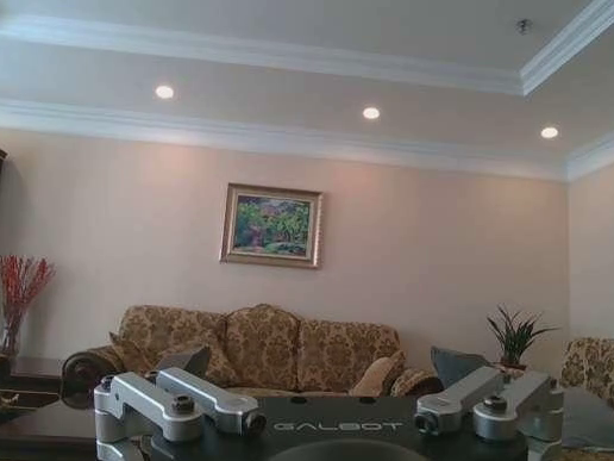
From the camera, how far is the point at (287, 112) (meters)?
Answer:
3.689 m
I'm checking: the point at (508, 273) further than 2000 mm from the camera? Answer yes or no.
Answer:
yes
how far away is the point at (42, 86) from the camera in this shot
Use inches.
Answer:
137.5 in
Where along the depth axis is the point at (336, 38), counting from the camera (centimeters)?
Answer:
287.9 cm
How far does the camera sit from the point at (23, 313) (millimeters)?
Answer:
3371 mm
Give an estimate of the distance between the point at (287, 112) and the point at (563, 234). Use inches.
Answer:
103.0 in
